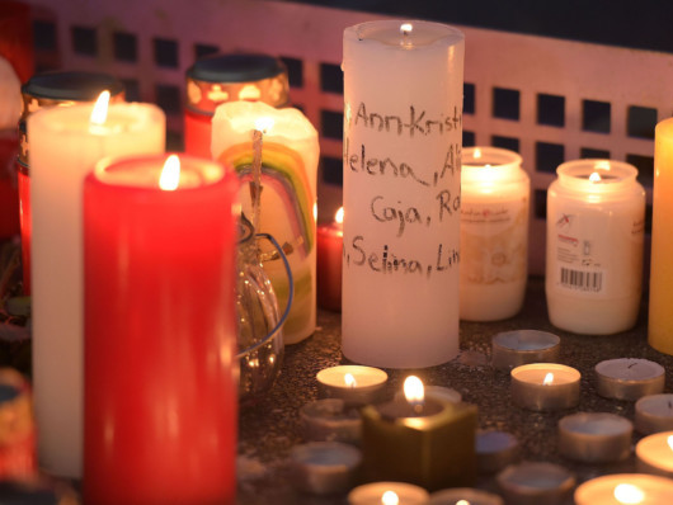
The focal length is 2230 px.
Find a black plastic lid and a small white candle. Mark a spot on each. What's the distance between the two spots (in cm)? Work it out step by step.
Black plastic lid: at (71, 85), depth ≈ 127.9 cm
Small white candle: at (493, 234), depth ≈ 130.9 cm
Difference in the image plane ≈ 25.7 cm
Depth difference = 130.9 - 127.9 = 3.0 cm
Straight-line distance = √(difference in the image plane² + depth difference²) = √(25.7² + 3.0²) = 25.9 cm
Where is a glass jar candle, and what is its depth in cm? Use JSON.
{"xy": [594, 246], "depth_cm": 128.4}
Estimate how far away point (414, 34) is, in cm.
123.0
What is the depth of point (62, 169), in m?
1.088
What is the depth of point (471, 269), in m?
1.316
